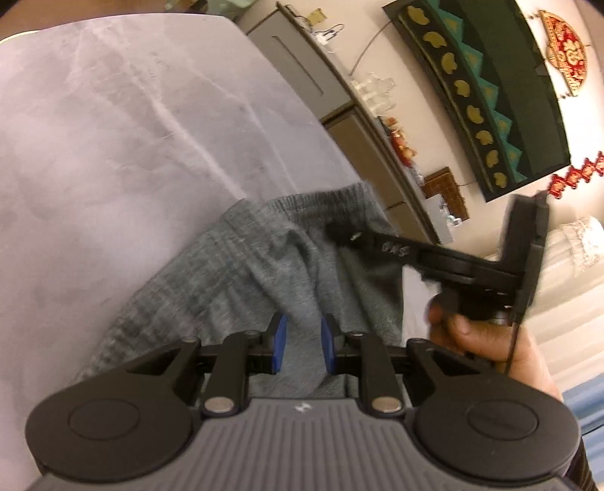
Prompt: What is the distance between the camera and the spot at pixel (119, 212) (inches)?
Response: 5.8 in

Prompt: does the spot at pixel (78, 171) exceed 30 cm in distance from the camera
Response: No

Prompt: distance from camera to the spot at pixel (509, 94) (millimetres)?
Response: 1116 mm

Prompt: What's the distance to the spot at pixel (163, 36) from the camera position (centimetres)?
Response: 21.3 cm

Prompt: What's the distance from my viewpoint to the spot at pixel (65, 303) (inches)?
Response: 4.1 in

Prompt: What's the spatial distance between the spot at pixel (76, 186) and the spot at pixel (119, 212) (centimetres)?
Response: 3.5 cm

